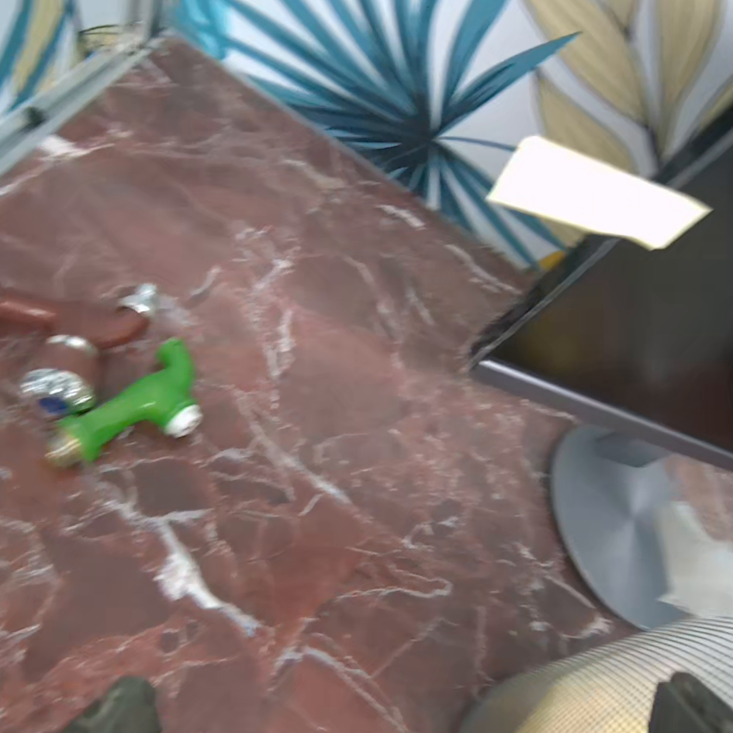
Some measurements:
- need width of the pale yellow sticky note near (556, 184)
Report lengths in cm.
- 2.1 cm.
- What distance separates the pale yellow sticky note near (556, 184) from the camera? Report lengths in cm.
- 15.2 cm.
